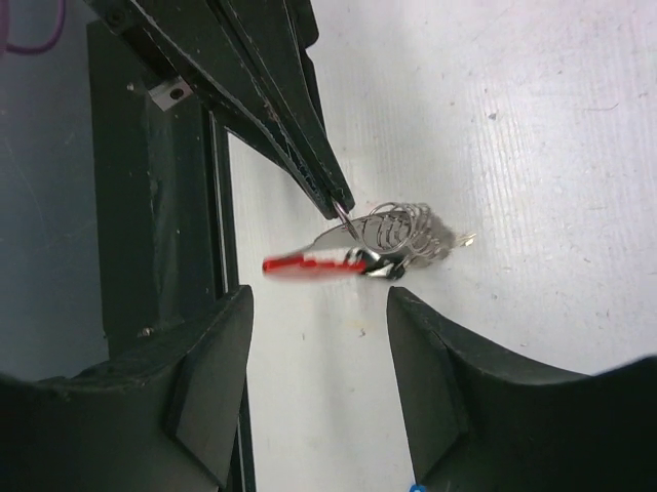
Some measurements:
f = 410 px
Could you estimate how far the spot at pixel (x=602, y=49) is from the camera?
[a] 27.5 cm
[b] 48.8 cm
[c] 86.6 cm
[a] 27.5 cm
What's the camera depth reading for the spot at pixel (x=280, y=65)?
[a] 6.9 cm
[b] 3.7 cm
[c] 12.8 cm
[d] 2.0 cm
[c] 12.8 cm
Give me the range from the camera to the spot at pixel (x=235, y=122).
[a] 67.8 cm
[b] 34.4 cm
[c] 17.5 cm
[c] 17.5 cm
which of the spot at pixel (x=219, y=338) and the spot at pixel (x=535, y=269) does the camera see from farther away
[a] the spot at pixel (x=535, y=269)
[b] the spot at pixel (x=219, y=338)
[a] the spot at pixel (x=535, y=269)
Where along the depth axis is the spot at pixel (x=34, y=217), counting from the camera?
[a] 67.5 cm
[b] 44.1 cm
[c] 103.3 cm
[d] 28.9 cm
[b] 44.1 cm
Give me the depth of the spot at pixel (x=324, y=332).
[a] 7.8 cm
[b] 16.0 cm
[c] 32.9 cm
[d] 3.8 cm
[c] 32.9 cm
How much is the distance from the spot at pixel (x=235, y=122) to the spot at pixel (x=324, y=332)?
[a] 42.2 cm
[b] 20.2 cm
[b] 20.2 cm
